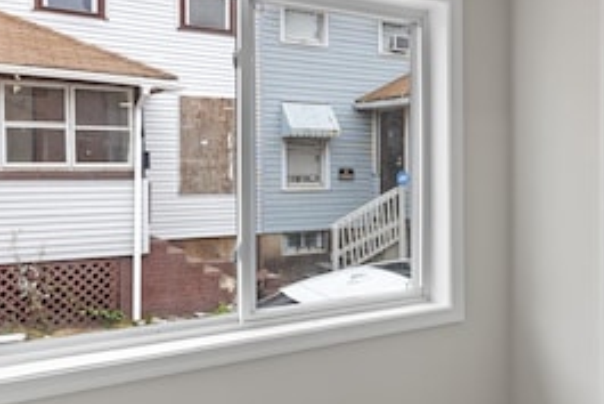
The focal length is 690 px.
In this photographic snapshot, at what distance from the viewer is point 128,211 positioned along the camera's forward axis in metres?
2.37

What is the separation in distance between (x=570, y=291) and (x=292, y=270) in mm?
1059

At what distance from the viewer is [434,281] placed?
9.30ft

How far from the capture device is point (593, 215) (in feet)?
7.92

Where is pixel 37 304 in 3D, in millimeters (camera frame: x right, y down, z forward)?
(-754, 298, 2268)

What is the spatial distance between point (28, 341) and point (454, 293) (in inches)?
58.4

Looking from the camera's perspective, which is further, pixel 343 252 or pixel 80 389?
pixel 343 252

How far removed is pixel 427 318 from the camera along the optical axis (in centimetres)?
269

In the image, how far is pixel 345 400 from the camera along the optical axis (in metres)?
2.55

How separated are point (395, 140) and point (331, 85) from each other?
0.36m

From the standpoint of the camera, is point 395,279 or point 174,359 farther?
point 395,279

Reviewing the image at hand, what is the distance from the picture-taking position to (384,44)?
9.06ft

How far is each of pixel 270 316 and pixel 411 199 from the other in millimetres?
753

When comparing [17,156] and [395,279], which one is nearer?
[17,156]

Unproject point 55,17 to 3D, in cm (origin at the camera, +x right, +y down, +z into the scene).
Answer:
(-72, -56, 226)

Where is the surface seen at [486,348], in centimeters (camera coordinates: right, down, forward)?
(78, 61, 284)

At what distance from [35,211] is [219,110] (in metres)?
0.64

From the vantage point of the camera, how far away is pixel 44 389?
2116 millimetres

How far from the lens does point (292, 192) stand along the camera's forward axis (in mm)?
2621

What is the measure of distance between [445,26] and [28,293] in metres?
1.73

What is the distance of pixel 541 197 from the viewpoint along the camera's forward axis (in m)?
2.68
